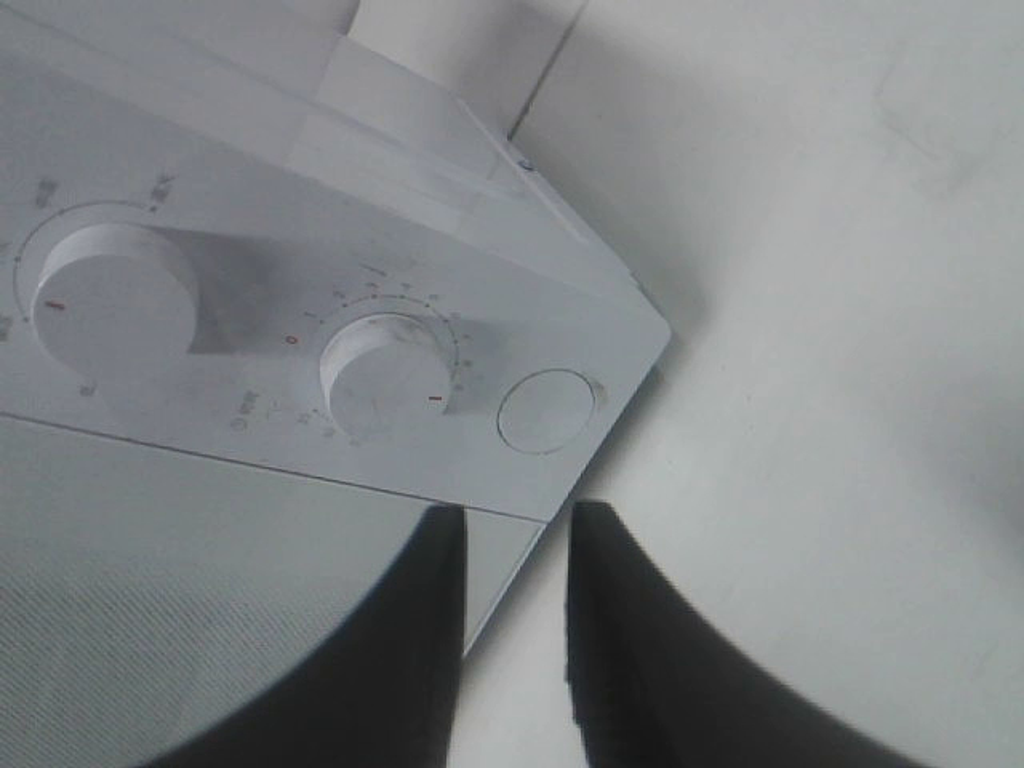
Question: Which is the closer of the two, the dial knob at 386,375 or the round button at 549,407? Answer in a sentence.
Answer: Checking the dial knob at 386,375 against the round button at 549,407, the one with less depth is the dial knob.

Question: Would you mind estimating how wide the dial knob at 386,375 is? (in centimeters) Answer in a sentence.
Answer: Side to side, the width of the dial knob at 386,375 is about 3.6cm.

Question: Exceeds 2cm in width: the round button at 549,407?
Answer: yes

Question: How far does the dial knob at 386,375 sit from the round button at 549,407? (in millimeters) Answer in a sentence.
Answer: A straight line from the round button at 549,407 to the dial knob at 386,375 would be 67mm long.

